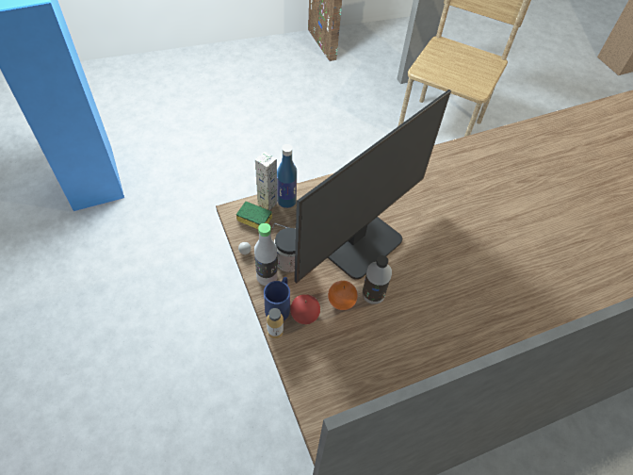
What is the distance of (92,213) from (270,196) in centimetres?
154.5

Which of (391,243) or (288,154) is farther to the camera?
(391,243)

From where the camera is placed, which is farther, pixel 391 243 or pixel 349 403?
pixel 391 243

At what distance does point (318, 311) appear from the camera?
139.1 centimetres

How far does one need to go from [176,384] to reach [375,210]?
1.27 meters

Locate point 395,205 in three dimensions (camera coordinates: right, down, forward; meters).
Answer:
(0.248, -0.100, 1.680)

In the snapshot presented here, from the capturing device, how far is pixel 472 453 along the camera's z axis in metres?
1.99

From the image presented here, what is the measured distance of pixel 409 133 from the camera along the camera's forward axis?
1.33 metres

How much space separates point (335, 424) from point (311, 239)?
0.51m

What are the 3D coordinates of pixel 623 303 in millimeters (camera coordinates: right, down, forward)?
(600, 130, 1053)

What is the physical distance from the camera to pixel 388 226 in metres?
1.62

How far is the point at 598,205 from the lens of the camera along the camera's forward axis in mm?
1721

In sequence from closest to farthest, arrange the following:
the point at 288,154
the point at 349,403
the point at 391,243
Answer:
the point at 349,403 → the point at 288,154 → the point at 391,243

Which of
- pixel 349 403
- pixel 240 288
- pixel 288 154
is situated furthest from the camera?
pixel 240 288

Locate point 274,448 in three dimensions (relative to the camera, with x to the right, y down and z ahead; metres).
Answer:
(-0.167, 0.841, 2.112)

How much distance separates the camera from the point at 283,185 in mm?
1570

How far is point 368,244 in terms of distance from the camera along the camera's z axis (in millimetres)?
1575

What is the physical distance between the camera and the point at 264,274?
4.725 ft

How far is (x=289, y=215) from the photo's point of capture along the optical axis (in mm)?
1638

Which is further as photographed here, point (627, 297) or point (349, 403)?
point (627, 297)

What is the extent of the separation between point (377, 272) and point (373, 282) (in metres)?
0.03

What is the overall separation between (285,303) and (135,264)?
1470 millimetres

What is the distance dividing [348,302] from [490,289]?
16.64 inches
